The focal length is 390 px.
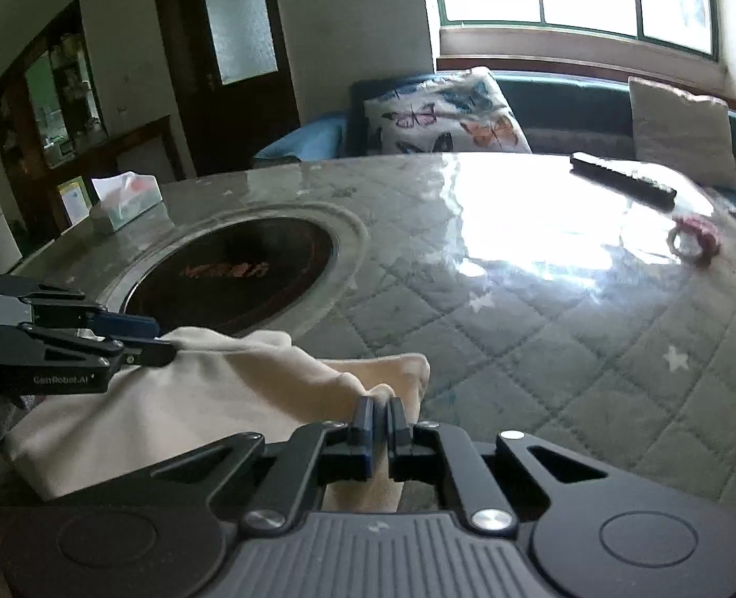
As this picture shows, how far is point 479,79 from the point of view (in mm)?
1430

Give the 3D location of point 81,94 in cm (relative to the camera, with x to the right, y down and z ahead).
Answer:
(-244.9, -177.0, 227.0)

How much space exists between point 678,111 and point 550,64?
0.79 metres

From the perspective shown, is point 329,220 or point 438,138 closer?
point 329,220

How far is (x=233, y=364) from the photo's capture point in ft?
0.70

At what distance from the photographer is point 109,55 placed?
1.90 metres

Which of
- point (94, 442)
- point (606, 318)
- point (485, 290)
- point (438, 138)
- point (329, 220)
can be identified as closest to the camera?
point (94, 442)

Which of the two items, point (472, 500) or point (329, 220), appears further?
point (329, 220)

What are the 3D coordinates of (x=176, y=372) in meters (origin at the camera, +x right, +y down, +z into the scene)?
(-0.120, 0.045, 0.219)

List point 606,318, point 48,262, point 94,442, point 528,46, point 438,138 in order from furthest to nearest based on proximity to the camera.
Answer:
1. point 528,46
2. point 438,138
3. point 48,262
4. point 606,318
5. point 94,442

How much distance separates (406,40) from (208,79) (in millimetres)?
1412

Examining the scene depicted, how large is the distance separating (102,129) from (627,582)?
333.2cm

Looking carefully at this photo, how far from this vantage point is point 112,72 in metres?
1.98

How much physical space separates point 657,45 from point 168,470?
118.19 inches

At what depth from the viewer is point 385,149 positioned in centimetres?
149.0

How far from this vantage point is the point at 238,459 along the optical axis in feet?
0.25

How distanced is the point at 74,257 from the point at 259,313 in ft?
1.52

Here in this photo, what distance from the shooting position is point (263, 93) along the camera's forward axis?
2093 millimetres

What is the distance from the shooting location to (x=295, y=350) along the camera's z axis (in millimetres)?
200

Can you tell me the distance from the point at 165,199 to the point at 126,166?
2446mm

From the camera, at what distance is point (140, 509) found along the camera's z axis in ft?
0.17

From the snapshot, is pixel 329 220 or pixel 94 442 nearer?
pixel 94 442

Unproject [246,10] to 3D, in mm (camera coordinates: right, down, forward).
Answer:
(-805, -1903, 1934)
